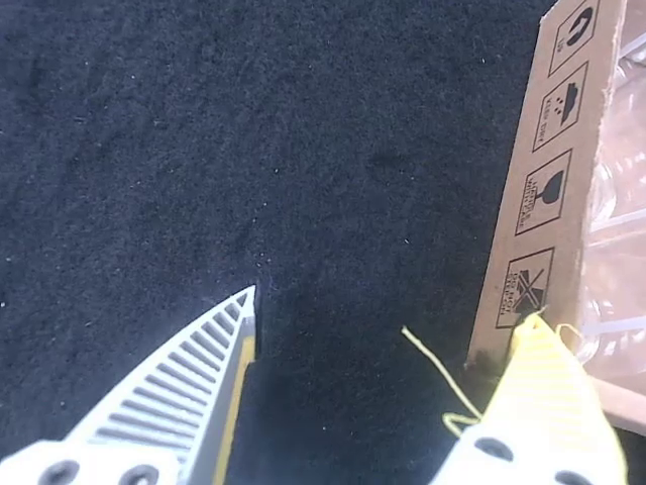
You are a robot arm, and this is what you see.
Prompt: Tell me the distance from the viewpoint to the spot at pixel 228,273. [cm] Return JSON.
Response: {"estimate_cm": 15}

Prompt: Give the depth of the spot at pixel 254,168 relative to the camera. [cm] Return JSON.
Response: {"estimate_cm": 16}

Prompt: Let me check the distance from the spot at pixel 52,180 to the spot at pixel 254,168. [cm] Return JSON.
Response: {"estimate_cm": 7}

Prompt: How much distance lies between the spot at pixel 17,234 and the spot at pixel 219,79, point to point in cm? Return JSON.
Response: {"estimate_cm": 9}

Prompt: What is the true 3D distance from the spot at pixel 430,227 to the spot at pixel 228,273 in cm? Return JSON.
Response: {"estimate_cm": 7}

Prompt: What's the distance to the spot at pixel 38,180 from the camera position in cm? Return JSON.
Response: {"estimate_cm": 15}

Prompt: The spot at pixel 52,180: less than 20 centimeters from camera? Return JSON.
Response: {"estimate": true}

